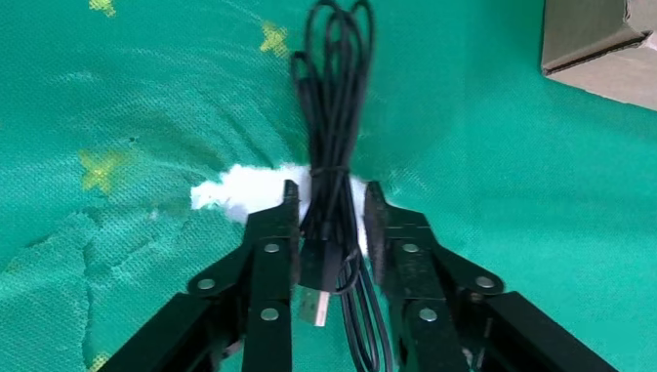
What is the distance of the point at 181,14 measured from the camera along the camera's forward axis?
17.5 centimetres

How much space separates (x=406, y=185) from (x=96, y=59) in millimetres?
145

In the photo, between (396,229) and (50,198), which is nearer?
(396,229)

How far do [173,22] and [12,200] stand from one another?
9.3 cm

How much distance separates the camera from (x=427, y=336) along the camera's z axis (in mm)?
82

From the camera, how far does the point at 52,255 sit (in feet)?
0.502

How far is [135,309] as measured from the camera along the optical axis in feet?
0.528

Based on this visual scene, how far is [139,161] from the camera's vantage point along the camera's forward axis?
16.6cm

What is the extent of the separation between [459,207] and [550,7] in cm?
12.2

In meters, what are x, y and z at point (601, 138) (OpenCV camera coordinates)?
(0.157, -0.028, 0.252)

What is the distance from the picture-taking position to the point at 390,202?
0.202 metres

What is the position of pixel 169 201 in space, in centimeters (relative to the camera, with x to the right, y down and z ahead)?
(-6.4, 0.6, 16.8)

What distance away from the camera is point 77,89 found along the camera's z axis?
160 millimetres

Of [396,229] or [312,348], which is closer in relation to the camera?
[396,229]

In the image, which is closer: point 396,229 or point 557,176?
point 396,229

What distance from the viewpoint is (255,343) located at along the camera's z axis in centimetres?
7.8

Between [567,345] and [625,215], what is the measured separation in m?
0.213

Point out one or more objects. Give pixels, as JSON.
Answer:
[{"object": "USB plug", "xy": [310, 304]}]
